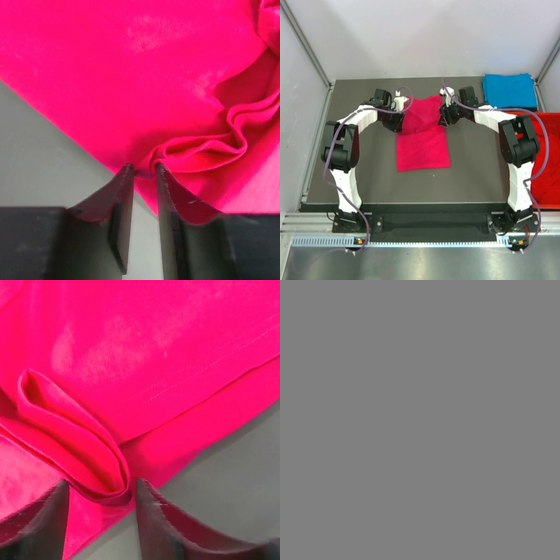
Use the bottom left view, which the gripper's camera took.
<question>Do we move right or left to line up with the shirt near x=80, y=441?</question>
<answer>left</answer>
<question>Teleop check — nudging the hand 4 centimetres forward, would it still be short of the shirt near x=80, y=441? True or false?</question>
<answer>false</answer>
